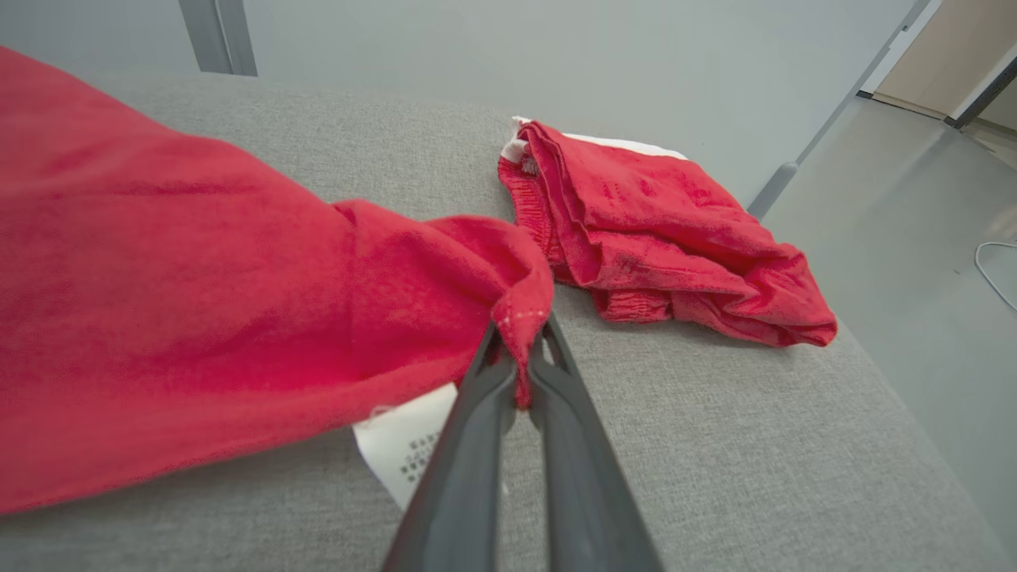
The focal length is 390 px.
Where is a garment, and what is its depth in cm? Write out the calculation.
Position in the image: (644, 233)
Endpoints: (515, 208), (808, 270)
Size in the image = sqrt((808 - 515)**2 + (270 - 208)**2) = 299 px
True size ~ 14.5 cm
Distance from the camera = focal length * true size / size in the image = 390 * 14.5 / 299 = 18.9 cm
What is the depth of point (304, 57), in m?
0.537
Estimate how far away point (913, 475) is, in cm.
18.0
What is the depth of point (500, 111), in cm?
34.0
